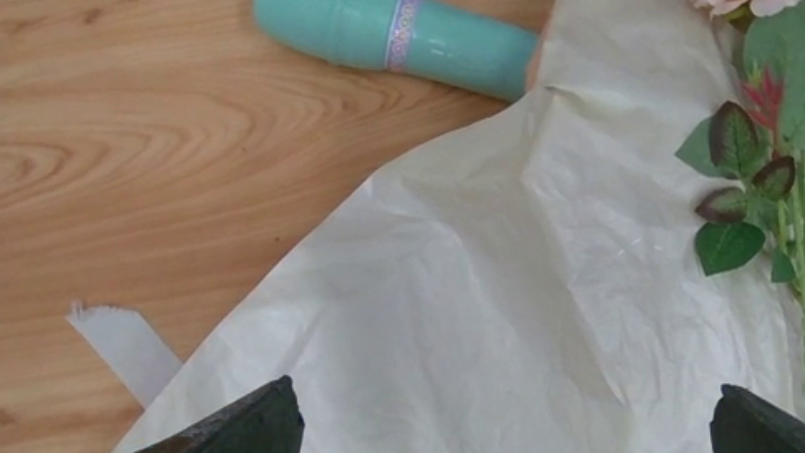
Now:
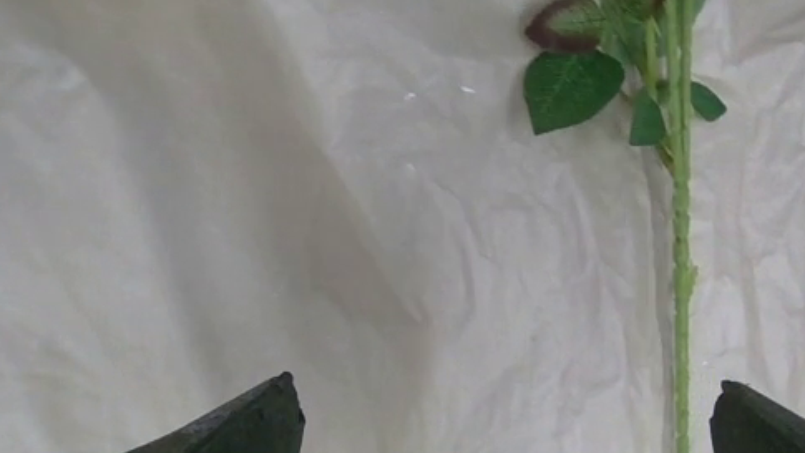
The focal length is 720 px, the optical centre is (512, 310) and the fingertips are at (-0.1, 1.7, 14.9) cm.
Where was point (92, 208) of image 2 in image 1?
[448, 314]
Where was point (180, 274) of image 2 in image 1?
[488, 358]
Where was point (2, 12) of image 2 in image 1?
[425, 205]
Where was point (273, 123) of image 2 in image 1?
[540, 268]
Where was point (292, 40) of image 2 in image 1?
[551, 217]
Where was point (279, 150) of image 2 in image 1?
[544, 284]
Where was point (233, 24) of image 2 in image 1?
[520, 208]
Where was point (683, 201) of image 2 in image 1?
out of view
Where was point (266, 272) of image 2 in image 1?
[536, 360]
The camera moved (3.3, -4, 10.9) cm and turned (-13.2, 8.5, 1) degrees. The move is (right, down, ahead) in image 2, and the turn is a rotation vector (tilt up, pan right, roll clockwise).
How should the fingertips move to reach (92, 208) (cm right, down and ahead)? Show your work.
In image 1: (448, 314)
Lens distortion: small
Without the rotation = (448, 314) rotated by (13.2, -8.5, -1) degrees = (333, 145)
Shift in x = 333 - 92 = 241 px
Pixels from centre = 333 - 512 = -179 px
Depth = (focal length · move right - pixels from centre · move ahead) / shift = (720 · 3.3 - (-179) · 10.9) / 241 = (2376 - (-1951.1)) / 241 = 4327.1 / 241 = 18.0 cm
Right of the camera = (x - centre x) · depth / focal length = (92 - 512) · 18.0 / 720 = -10.5 cm
Down from the camera = (y - centre y) · depth / focal length = (208 - 310) · 18.0 / 720 = -2.5 cm
From the fingertips = (right, down, depth) - fingertips = (-10.5, -2.5, 18.0) - (-0.1, 1.7, 14.9) = (-10.4, -4.2, 3.1) cm
Between the fingers? no
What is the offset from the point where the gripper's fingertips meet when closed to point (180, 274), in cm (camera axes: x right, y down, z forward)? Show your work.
In image 1: (488, 358)
Lens distortion: small
Without the rotation = (488, 358) rotated by (13.2, -8.5, -1) degrees = (378, 191)
Shift in x = 378 - 180 = 198 px
Pixels from centre = 378 - 512 = -134 px
Depth = (focal length · move right - pixels from centre · move ahead) / shift = (720 · 3.3 - (-134) · 10.9) / 198 = (2376 - (-1460.6)) / 198 = 3836.6 / 198 = 19.4 cm
Right of the camera = (x - centre x) · depth / focal length = (180 - 512) · 19.4 / 720 = -8.9 cm
Down from the camera = (y - centre y) · depth / focal length = (274 - 310) · 19.4 / 720 = -1.0 cm
From the fingertips = (right, down, depth) - fingertips = (-8.9, -1.0, 19.4) - (-0.1, 1.7, 14.9) = (-8.8, -2.7, 4.5) cm
Between the fingers? no
